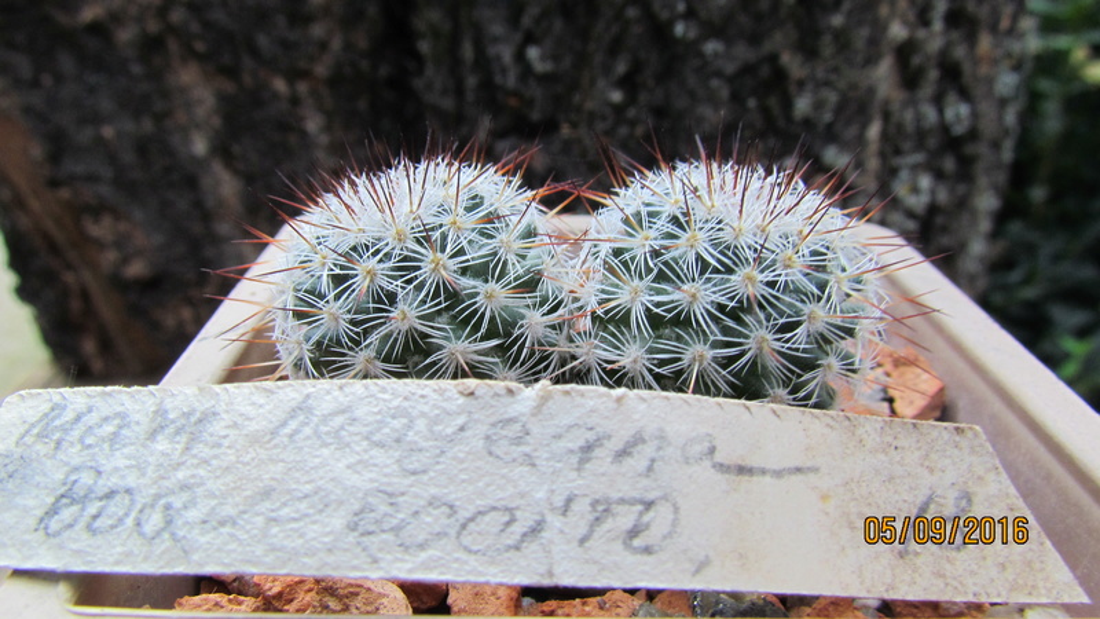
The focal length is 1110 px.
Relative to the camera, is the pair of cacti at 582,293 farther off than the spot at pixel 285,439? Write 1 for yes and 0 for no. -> 1
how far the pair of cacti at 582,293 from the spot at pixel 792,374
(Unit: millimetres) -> 27 millimetres
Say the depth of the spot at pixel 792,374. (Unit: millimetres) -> 131 millimetres
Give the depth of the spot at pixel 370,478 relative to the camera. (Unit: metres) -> 0.105 metres
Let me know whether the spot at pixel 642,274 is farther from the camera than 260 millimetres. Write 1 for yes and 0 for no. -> 0
